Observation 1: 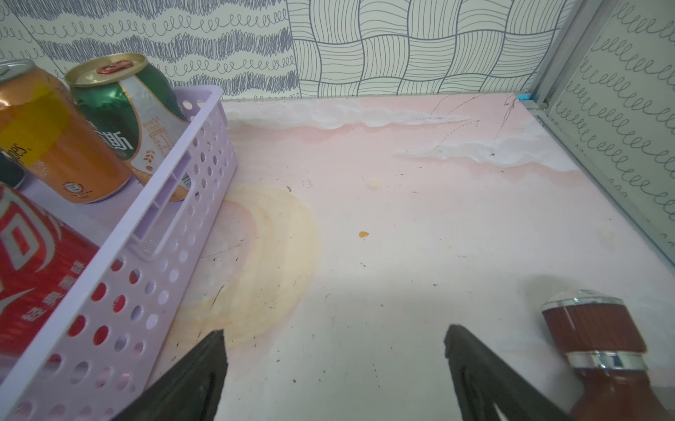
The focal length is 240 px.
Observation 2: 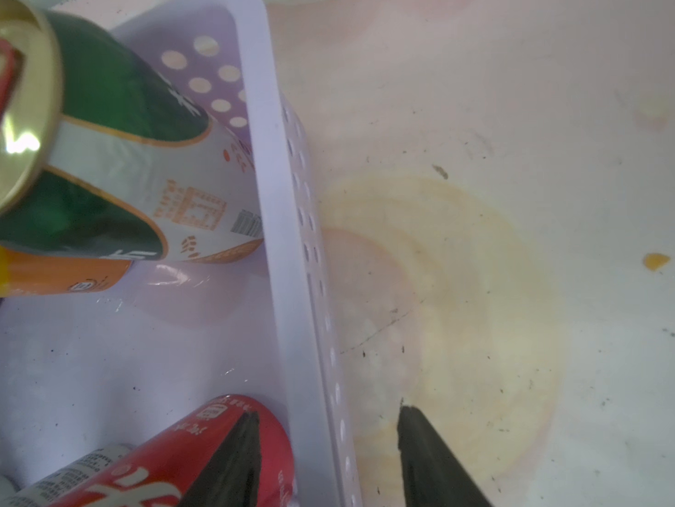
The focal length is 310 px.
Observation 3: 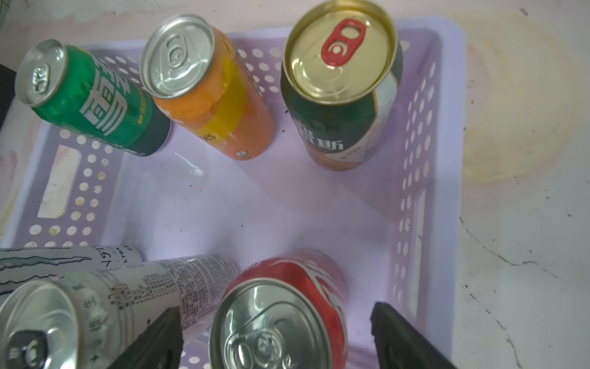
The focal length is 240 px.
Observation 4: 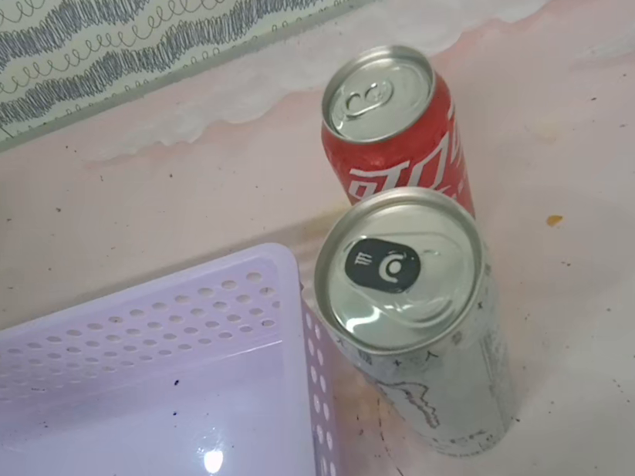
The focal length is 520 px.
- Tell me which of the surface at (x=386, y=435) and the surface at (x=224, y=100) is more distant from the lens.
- I think the surface at (x=224, y=100).
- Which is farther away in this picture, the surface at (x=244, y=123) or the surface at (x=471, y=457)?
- Farther: the surface at (x=244, y=123)
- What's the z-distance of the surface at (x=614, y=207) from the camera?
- The depth is 29.4 centimetres.
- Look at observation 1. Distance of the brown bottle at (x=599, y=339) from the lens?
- Around 12.7 centimetres.
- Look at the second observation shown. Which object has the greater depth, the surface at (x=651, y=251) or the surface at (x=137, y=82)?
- The surface at (x=651, y=251) is the farther one.
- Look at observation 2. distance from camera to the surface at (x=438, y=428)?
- It's 15.2 centimetres away.
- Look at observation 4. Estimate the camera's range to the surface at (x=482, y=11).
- Estimated at 41.3 centimetres.
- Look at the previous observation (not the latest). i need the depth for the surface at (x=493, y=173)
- 20.0 centimetres, roughly.
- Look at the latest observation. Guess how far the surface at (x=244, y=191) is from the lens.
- The surface at (x=244, y=191) sits about 41.3 centimetres away.
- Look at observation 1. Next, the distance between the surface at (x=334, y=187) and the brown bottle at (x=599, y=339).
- My estimate is 20.9 centimetres.
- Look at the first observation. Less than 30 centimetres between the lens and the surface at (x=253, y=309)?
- Yes
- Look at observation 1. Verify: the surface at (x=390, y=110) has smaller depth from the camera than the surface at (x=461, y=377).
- No
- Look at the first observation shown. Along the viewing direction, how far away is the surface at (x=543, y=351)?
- The depth is 15.1 centimetres.
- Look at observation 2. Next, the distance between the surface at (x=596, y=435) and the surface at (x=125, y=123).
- Roughly 20.5 centimetres in a straight line.
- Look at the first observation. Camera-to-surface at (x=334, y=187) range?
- That's 25.3 centimetres.
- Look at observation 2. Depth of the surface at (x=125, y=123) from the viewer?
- About 7.8 centimetres.
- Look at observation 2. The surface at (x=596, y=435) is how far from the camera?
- About 13.8 centimetres.
